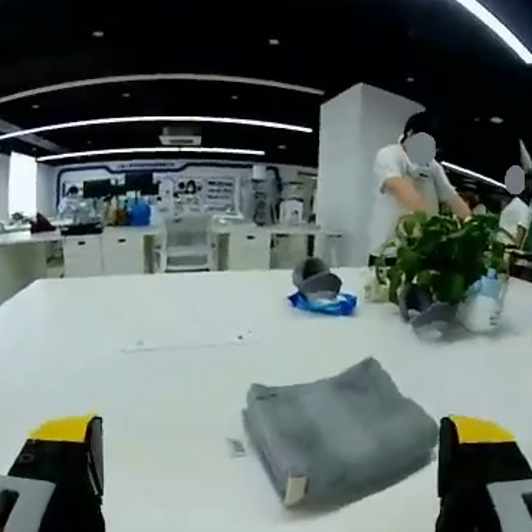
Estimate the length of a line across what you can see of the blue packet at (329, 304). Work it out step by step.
Physical span ≈ 16.8 cm
Edges: (291, 303), (355, 305)
Span in pixels = √((355 − 291)² + (305 − 303)²) = 64 px
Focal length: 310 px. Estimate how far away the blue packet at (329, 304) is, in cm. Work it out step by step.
Distance = focal length × physical span / span in pixels = 310 × 16.8 / 64 = 81.4 cm
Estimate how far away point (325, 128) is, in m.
3.94
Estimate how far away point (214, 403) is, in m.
0.39
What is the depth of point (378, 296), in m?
0.85
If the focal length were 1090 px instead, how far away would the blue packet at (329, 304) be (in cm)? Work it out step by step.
Distance = focal length × physical span / span in pixels = 1090 × 16.8 / 64 = 286.1 cm
